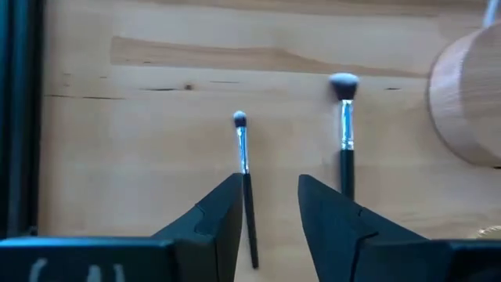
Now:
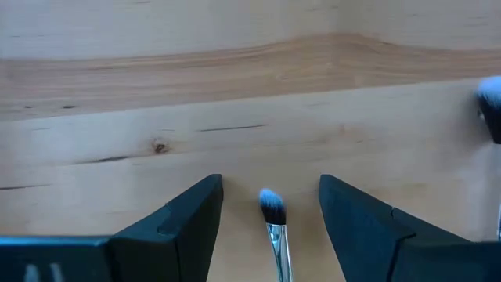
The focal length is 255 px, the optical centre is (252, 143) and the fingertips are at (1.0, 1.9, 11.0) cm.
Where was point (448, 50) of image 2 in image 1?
[315, 61]
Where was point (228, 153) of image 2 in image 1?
[221, 93]
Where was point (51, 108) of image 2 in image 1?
[138, 61]
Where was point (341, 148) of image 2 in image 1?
[271, 97]
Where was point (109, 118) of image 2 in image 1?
[166, 70]
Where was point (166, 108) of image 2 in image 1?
[194, 69]
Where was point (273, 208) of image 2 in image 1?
[240, 119]
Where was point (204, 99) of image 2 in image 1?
[212, 68]
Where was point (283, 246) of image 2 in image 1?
[242, 139]
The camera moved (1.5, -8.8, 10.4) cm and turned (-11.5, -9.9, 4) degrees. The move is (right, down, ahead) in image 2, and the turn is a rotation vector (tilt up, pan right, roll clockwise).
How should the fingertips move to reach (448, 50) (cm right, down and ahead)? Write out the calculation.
Match in image 1: (315, 61)
Lens distortion: small
Corrected for the turn = (315, 61) rotated by (11.5, 9.9, -4) degrees = (364, -15)
Disparity in x = 364 − 448 = -84 px
Pixels from centre = 364 − 252 = 112 px
Depth = (focal length × move right − pixels from centre × move ahead) / disparity = (255 × 1.5 − 112 × 10.4) / (-84) = (382.5 − 1164.8) / (-84) = -782.3 / (-84) = 9.3 cm
Right of the camera = (x − centre x) × depth / focal length = (448 − 252) × 9.3 / 255 = 7.1 cm
Down from the camera = (y − centre y) × depth / focal length = (50 − 143) × 9.3 / 255 = -3.4 cm
From the fingertips = (right, down, depth) − fingertips = (7.1, -3.4, 9.3) − (1.0, 1.9, 11.0) = (6.1, -5.3, -1.7) cm
Would closing now pinch that exact spot? no
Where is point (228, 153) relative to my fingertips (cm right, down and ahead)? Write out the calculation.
Match in image 1: (221, 93)
Lens distortion: small
Corrected for the turn = (221, 93) rotated by (11.5, 9.9, -4) degrees = (259, 38)
Disparity in y = 38 − 153 = -115 px
Pixels from centre = 38 − 143 = -105 px
Depth = (focal length × move down − pixels from centre × move ahead) / disparity = (255 × (-8.8) − (-105) × 10.4) / (-115) = (-2244 − (-1092)) / (-115) = -1152 / (-115) = 10.0 cm
Right of the camera = (x − centre x) × depth / focal length = (228 − 252) × 10.0 / 255 = -0.9 cm
Down from the camera = (y − centre y) × depth / focal length = (153 − 143) × 10.0 / 255 = 0.4 cm
From the fingertips = (right, down, depth) − fingertips = (-0.9, 0.4, 10.0) − (1.0, 1.9, 11.0) = (-1.9, -1.5, -1.0) cm
Would closing now pinch that exact spot? maybe
